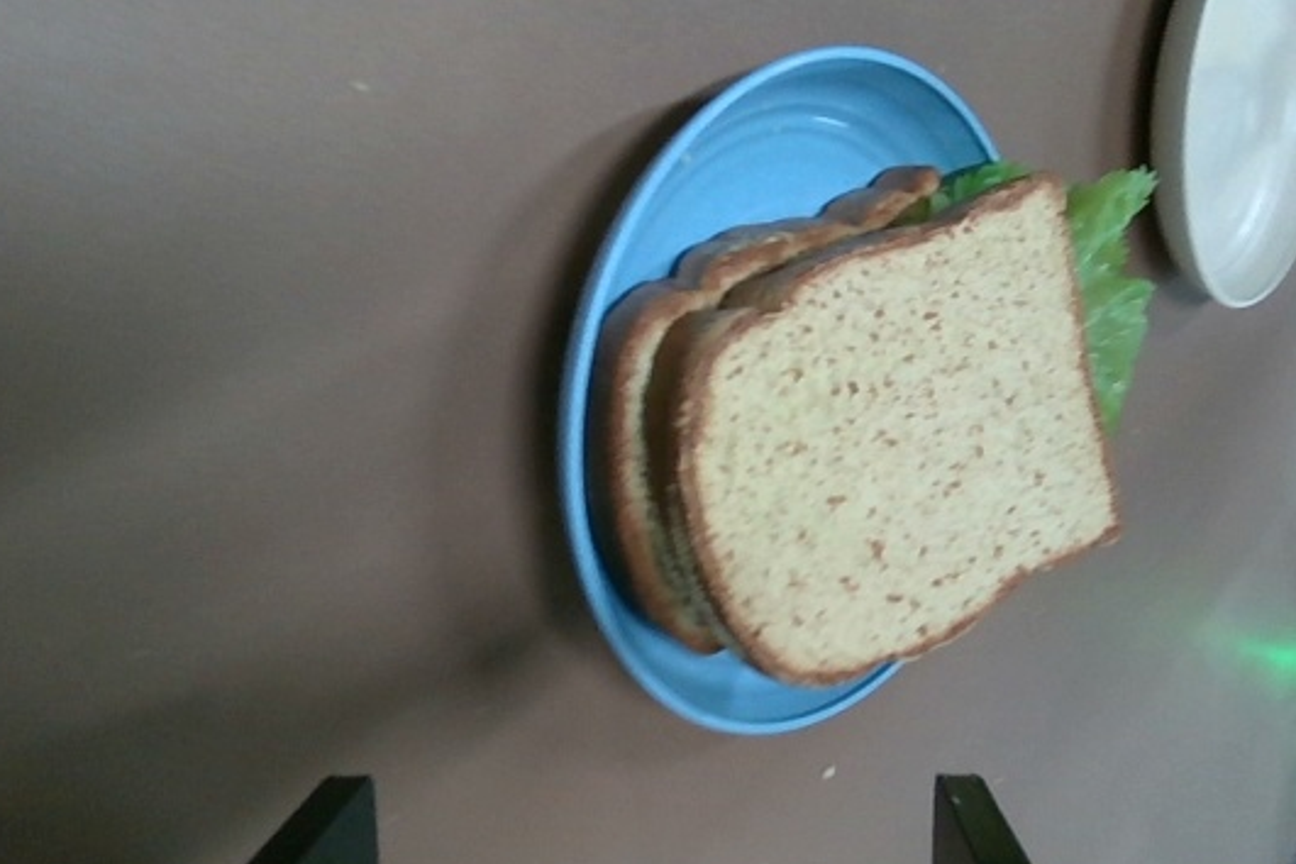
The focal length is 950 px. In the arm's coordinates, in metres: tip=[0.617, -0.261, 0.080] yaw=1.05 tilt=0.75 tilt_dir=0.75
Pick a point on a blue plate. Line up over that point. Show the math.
Blue plate: pixel (821, 120)
Spot straight below the gripper: (437, 628)
Offset right in the image ≈ 0.124 m
Offset up in the image ≈ 0.115 m
Image right, in the arm's axes = (cos(yaw), sin(yaw)) = (cos(1.05), sin(1.05)) = (0.498, 0.867)
Image up, in the arm's axes = (-sin(yaw), cos(yaw)) = (-0.867, 0.498)
Move = offset right · image right + offset up · image up = 0.124 · (0.498, 0.867) + 0.115 · (-0.867, 0.498) = (-0.038, 0.165) m
New position = tip + move = (0.617, -0.261) + (-0.038, 0.165) = (0.579, -0.096) m
Distance to move = √((-0.038)² + 0.165²) = 0.169 m
Lined up to begin with (within 0.02 m)? 0.169 ≥ 0.02, so no
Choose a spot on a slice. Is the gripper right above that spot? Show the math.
Slice: pixel (887, 445)
Spot straight below the gripper: (437, 628)
Offset right in the image ≈ 0.106 m
Offset up in the image ≈ 0.032 m
Image right, in the arm's axes = (cos(yaw), sin(yaw)) = (cos(1.05), sin(1.05)) = (0.498, 0.867)
Image up, in the arm's axes = (-sin(yaw), cos(yaw)) = (-0.867, 0.498)
Move = offset right · image right + offset up · image up = 0.106 · (0.498, 0.867) + 0.032 · (-0.867, 0.498) = (0.025, 0.108) m
New position = tip + move = (0.617, -0.261) + (0.025, 0.108) = (0.642, -0.153) m
Distance to move = √(0.025² + 0.108²) = 0.111 m
Lined up (within 0.02 m)? 0.111 ≥ 0.02, so no
